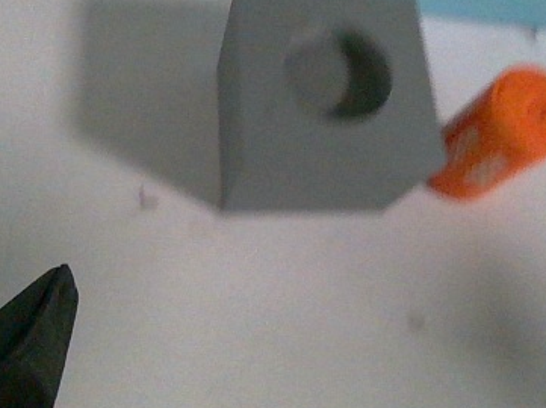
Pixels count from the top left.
The orange cylinder lies ahead of the gripper tips, along the gripper axis, by seventeen centimetres.
The orange cylinder is positioned to the gripper's right.
